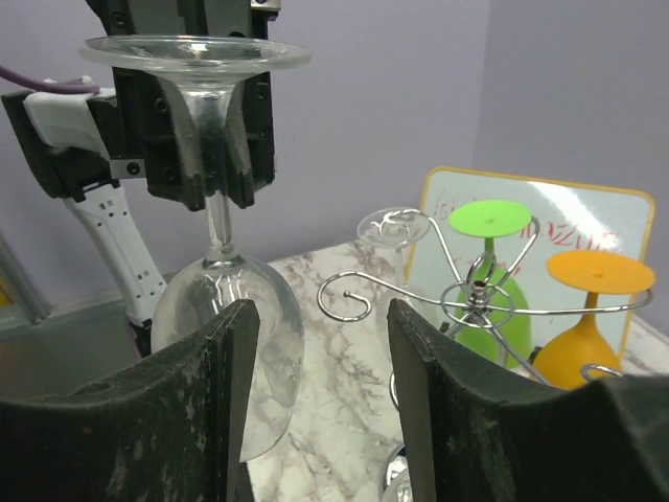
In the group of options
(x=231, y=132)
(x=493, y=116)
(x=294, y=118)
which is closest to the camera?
(x=231, y=132)

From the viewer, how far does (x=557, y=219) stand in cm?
65.5

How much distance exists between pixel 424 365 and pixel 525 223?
329mm

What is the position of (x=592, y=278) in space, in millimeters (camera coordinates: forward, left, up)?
(319, -200, -19)

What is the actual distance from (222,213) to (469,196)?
2.071 ft

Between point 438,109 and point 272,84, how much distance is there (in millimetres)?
396

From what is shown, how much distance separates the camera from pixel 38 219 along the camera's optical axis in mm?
741

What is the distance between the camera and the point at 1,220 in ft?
2.35

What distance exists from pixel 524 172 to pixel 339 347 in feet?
1.88

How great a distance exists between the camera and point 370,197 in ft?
3.27

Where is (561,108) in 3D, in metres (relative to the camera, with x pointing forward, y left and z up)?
(0.770, -0.425, 0.277)

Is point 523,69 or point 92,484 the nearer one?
point 92,484

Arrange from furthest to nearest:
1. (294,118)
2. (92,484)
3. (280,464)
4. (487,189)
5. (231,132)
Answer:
1. (294,118)
2. (487,189)
3. (280,464)
4. (231,132)
5. (92,484)

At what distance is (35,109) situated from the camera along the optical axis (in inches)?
16.36

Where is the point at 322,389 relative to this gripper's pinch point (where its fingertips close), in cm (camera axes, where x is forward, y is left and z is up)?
(49.9, 1.8, -19.5)

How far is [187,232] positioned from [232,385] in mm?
819

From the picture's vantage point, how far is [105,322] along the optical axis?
0.79 meters

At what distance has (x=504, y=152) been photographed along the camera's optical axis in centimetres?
94.7

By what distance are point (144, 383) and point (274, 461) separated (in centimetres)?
55.0

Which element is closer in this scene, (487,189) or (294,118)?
(487,189)

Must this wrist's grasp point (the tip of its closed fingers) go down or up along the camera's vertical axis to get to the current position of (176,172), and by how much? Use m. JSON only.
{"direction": "up", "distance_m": 0.056}

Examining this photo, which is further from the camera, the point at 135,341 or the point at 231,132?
the point at 135,341

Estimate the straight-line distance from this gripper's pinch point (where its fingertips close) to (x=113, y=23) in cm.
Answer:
14.8

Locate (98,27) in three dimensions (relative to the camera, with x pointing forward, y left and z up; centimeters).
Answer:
(62.7, 37.0, 35.0)

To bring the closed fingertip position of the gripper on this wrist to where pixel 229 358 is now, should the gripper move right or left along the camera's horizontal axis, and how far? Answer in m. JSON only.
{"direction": "left", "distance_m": 0.022}

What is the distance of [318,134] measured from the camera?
2.829 feet

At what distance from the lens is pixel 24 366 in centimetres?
71.2
